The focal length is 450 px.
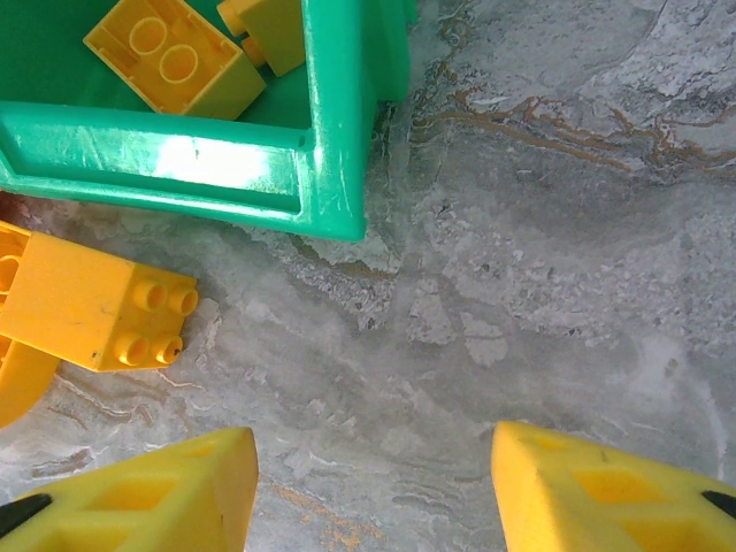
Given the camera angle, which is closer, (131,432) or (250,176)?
(250,176)

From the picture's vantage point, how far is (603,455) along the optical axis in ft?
0.242

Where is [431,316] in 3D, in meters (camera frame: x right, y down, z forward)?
(0.019, 0.012, 0.136)

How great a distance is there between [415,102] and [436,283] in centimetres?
6.1

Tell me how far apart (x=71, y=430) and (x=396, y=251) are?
0.129 meters

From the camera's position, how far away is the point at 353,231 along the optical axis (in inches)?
4.50

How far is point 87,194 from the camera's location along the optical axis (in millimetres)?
130

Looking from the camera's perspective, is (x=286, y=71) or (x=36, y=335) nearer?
(x=36, y=335)

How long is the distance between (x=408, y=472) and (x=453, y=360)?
0.035 meters

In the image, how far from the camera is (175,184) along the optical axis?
12.0 cm

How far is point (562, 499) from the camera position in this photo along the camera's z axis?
0.062 m

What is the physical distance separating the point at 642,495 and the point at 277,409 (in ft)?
0.337

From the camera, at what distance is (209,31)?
5.40 inches

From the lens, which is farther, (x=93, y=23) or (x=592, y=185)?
(x=93, y=23)

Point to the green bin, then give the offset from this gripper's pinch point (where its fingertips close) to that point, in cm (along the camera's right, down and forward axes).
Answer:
(332, 139), offset (-0.9, -6.5, 0.4)

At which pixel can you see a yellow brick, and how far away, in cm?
(98, 305), 12.4 cm

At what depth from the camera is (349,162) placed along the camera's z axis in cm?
10.1

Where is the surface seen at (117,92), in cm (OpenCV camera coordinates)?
(-9.3, -6.8, 16.5)

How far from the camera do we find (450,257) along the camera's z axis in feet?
0.453
